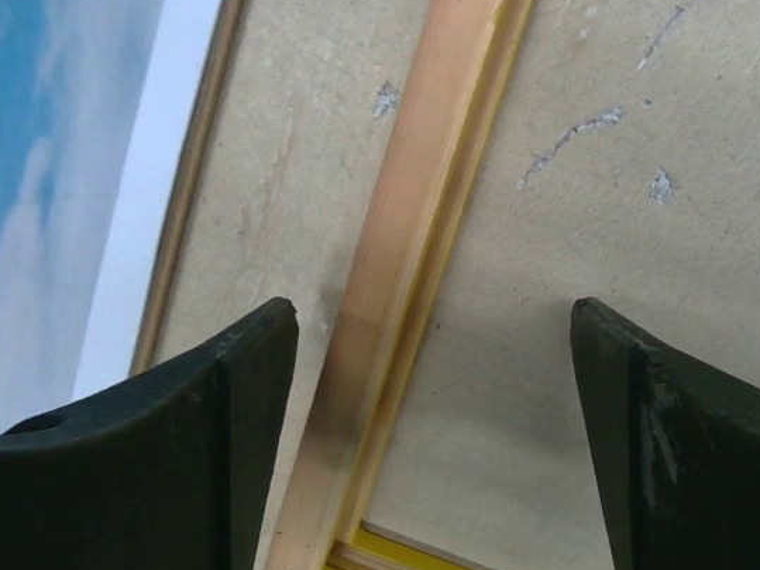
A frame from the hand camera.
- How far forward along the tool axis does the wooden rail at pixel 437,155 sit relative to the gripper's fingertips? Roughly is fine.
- 1in
